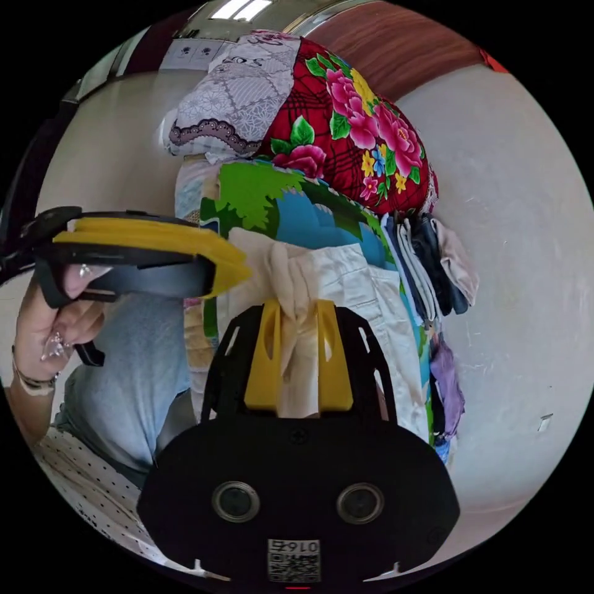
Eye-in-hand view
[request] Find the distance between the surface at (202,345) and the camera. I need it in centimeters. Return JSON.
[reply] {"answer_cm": 22.5}
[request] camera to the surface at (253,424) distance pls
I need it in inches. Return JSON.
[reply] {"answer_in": 1.9}
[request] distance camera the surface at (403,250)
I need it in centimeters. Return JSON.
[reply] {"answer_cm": 59.7}
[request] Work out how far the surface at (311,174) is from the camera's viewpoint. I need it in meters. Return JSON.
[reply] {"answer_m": 0.383}
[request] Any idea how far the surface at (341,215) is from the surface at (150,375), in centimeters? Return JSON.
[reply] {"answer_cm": 59.5}
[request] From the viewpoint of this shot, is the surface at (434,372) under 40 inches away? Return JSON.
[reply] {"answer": true}
